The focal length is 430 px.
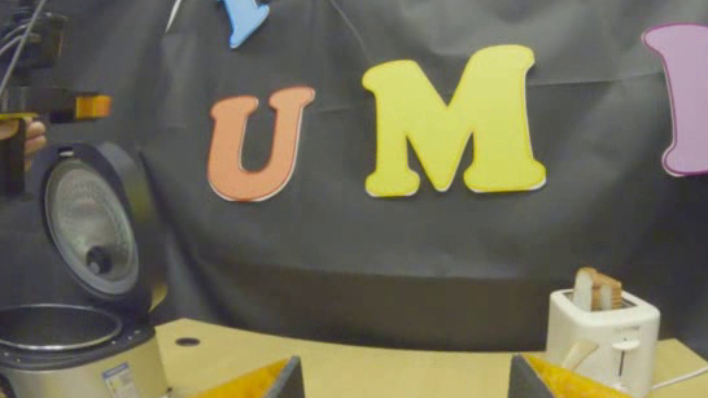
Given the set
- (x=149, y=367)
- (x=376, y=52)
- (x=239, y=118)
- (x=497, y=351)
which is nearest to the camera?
(x=149, y=367)

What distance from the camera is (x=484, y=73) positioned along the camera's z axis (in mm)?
743

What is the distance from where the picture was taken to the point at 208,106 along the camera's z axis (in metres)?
1.125

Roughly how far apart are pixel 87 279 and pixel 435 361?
1.941 feet

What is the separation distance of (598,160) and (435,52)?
1.304 feet

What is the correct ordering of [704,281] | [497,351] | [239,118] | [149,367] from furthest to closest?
[239,118]
[497,351]
[704,281]
[149,367]

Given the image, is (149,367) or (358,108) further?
(358,108)

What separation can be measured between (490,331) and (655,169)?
43.6 centimetres

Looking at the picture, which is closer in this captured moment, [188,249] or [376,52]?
[376,52]

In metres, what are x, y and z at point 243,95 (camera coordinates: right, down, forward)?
(-0.294, -0.309, 1.069)

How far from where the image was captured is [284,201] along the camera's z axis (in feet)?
3.102

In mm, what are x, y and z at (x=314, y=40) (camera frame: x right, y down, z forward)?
(-103, -438, 979)

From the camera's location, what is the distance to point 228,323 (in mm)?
1019

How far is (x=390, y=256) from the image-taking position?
0.805 m

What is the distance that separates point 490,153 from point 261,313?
65.6 cm

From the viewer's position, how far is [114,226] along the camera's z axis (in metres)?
0.462

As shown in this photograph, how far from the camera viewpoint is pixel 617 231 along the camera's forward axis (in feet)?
2.002

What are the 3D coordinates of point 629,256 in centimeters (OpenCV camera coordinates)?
(45.7, 10.6, 60.1)

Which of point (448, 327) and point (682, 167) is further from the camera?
point (448, 327)

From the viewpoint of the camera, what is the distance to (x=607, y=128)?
2.028ft

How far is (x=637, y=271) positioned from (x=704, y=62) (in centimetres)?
43.6

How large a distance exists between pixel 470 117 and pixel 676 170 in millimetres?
386

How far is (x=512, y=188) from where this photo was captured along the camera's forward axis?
0.702m
